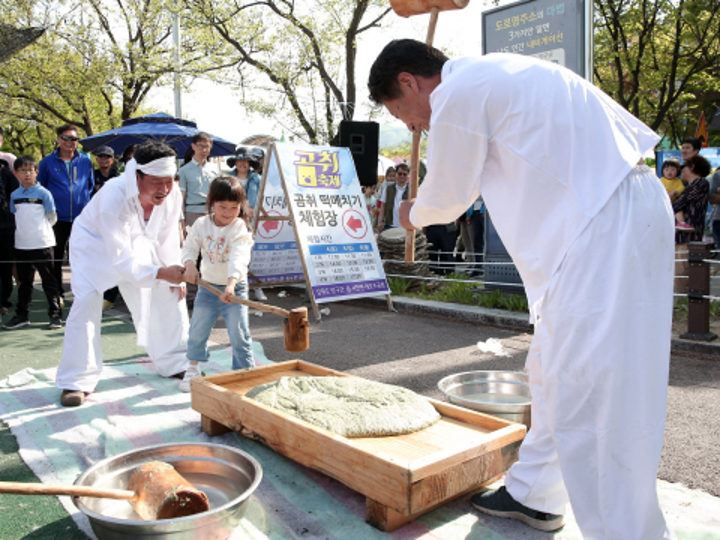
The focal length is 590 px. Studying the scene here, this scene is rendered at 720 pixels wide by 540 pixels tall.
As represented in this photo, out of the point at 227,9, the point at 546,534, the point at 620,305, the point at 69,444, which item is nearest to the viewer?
the point at 620,305

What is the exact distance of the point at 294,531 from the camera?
239cm

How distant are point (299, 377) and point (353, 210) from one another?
4423 mm

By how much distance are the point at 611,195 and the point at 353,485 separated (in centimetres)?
146

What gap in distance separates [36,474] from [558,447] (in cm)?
246

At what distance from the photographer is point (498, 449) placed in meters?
2.60

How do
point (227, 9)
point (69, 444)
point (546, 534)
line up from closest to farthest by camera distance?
1. point (546, 534)
2. point (69, 444)
3. point (227, 9)

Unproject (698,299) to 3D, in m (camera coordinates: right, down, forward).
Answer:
(3.03, 0.26, 5.40)

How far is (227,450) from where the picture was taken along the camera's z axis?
2.61 meters

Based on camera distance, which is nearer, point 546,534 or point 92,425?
point 546,534

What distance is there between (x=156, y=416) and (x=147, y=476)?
146cm

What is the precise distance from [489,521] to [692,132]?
73.7 ft

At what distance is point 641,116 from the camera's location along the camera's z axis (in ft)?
58.0

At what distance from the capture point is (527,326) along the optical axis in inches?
251

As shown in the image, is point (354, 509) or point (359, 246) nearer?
point (354, 509)

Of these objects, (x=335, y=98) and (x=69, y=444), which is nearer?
(x=69, y=444)

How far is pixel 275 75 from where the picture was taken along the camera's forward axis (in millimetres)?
16151

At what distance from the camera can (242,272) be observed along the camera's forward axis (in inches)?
162

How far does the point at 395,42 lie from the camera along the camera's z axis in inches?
90.9

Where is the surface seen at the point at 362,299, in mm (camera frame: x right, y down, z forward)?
(30, 411, 8401)

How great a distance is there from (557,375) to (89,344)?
3161 mm

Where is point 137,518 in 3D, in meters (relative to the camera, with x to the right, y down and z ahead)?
(-0.91, 1.02, 2.43)

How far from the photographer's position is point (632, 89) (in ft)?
53.2
